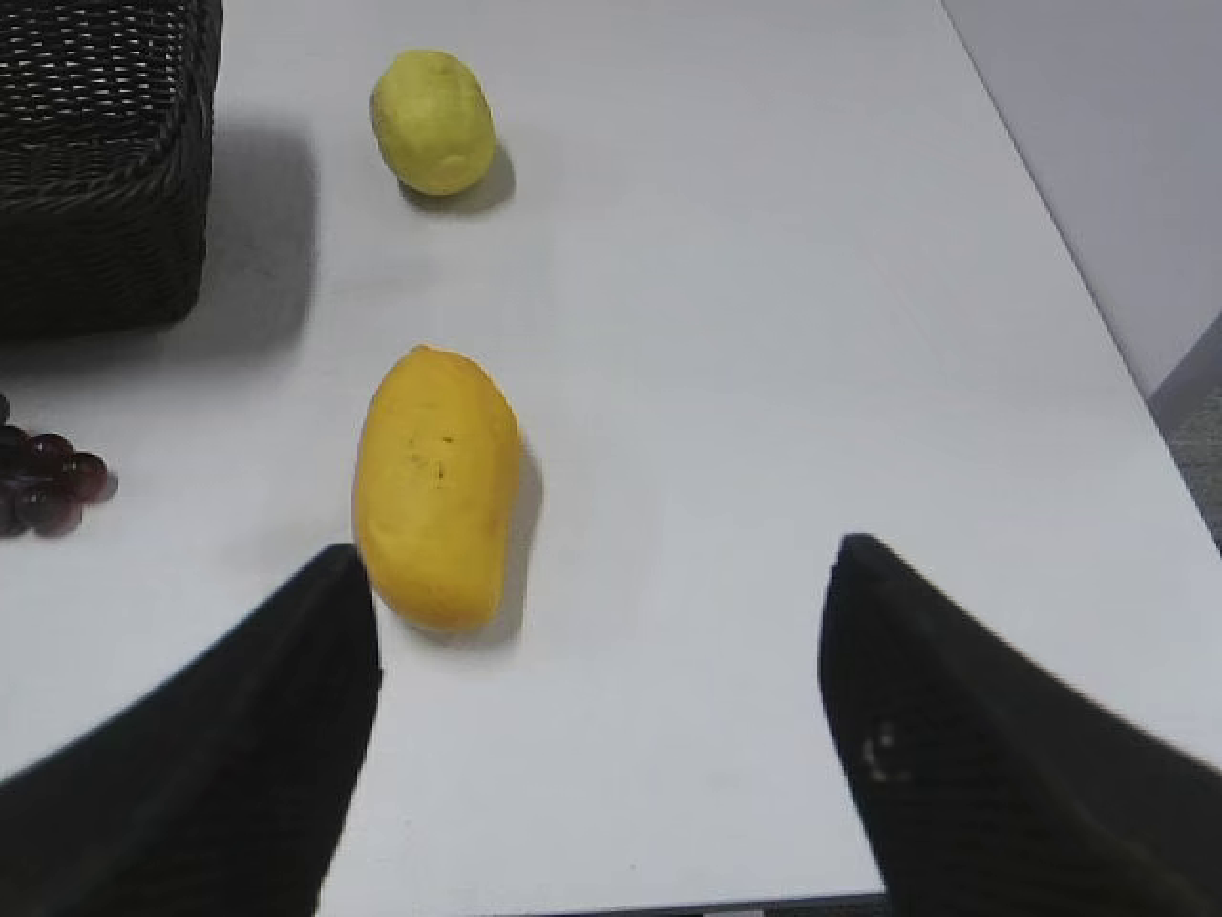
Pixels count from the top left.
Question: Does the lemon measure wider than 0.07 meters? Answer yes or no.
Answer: No.

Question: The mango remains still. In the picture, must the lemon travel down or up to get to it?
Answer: Down.

